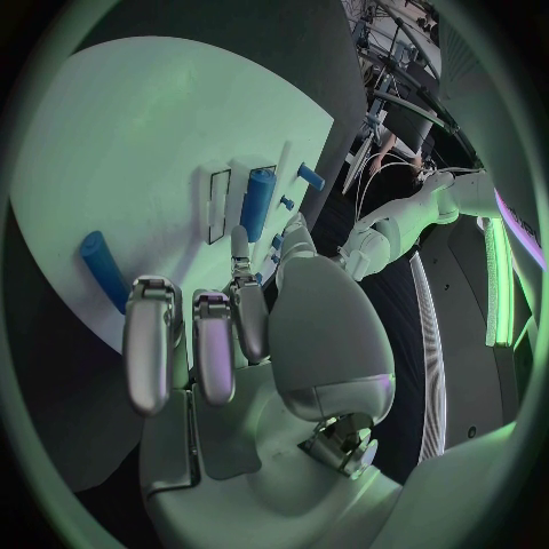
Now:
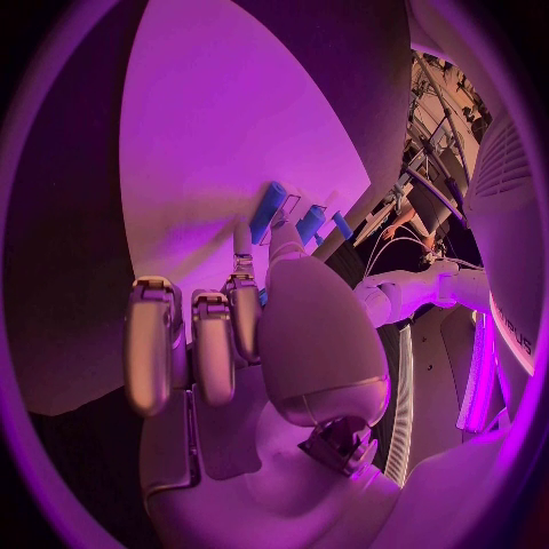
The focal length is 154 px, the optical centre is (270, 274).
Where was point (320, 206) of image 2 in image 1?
[268, 167]
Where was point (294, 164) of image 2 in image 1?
[208, 137]
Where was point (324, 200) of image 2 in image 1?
[277, 159]
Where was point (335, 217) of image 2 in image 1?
[301, 172]
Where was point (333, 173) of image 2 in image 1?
[274, 123]
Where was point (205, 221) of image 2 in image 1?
[133, 253]
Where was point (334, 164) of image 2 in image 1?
[270, 112]
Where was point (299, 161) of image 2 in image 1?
[213, 131]
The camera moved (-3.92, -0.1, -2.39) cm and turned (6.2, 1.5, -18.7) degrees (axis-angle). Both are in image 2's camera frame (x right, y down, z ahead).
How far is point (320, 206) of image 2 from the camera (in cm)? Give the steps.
Same point in image 1: (268, 167)
Lens distortion: too large to triangulate
Depth by eye ≈ 15.8 cm
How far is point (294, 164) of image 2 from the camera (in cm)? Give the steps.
Same point in image 1: (208, 137)
Lens distortion: too large to triangulate
Depth by eye ≈ 11.4 cm
